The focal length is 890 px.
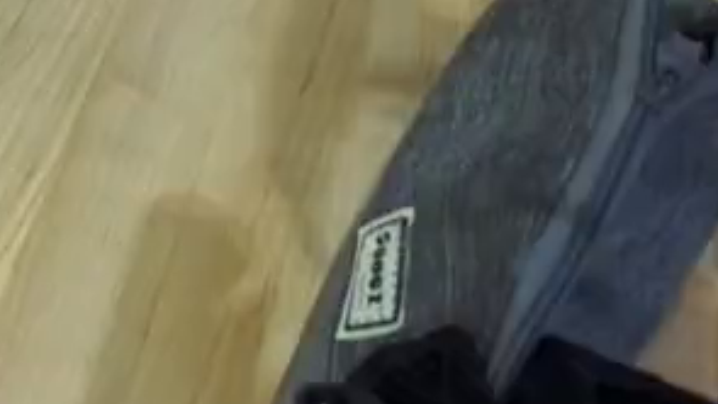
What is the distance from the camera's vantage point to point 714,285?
319 mm

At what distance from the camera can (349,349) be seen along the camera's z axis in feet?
0.741

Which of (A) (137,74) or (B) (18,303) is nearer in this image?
(B) (18,303)

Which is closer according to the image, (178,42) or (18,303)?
(18,303)

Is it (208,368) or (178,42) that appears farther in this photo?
(178,42)

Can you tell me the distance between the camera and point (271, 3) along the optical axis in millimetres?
348

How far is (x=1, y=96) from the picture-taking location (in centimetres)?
29.7

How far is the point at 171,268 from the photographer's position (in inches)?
10.83

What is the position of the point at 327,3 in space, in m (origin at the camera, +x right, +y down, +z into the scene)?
(-0.013, -0.077, 0.354)

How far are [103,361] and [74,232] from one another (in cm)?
4.6

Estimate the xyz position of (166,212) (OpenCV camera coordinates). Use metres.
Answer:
(-0.063, 0.003, 0.286)

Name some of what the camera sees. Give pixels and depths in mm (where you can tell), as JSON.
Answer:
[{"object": "small pale label", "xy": [378, 276], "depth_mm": 232}, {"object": "bag", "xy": [524, 178]}]

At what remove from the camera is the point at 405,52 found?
0.349 metres

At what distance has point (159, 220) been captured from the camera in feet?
0.931

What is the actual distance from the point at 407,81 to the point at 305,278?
96 millimetres

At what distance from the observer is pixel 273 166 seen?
1.003ft

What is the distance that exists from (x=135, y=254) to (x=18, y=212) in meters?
0.040

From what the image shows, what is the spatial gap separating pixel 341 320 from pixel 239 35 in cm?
14.3
